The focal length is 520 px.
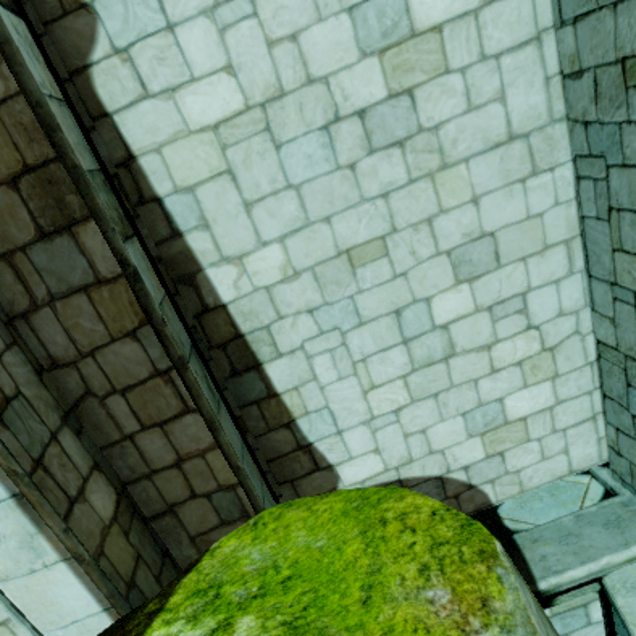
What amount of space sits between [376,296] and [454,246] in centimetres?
81

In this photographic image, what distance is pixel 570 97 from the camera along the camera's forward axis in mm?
4381

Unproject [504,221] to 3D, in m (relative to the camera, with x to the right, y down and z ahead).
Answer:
(1.65, -0.81, 4.79)

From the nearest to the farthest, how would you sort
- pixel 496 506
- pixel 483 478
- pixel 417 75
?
pixel 417 75, pixel 483 478, pixel 496 506

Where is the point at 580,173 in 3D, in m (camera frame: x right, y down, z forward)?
(2.17, -1.16, 4.55)

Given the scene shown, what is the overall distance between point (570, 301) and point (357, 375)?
2.17m

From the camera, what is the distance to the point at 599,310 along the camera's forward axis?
489cm

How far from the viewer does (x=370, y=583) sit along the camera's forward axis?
196 centimetres

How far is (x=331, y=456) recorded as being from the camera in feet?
17.1

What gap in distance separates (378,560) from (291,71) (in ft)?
11.8

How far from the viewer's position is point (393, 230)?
4.67m

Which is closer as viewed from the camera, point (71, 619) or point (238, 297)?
point (71, 619)

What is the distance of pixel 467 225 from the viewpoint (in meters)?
4.75

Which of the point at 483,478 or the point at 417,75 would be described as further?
the point at 483,478

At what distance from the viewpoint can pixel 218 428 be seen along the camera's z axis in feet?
13.7

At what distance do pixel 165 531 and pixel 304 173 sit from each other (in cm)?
333

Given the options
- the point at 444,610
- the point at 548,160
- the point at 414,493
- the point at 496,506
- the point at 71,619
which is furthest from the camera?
the point at 496,506

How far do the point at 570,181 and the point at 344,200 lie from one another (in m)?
2.00

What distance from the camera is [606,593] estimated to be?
4875 mm

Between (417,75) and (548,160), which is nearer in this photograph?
(417,75)

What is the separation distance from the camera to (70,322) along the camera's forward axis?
379 cm

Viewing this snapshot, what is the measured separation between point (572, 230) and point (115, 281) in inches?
156

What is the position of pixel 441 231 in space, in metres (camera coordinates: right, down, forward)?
(1.08, -0.72, 4.73)
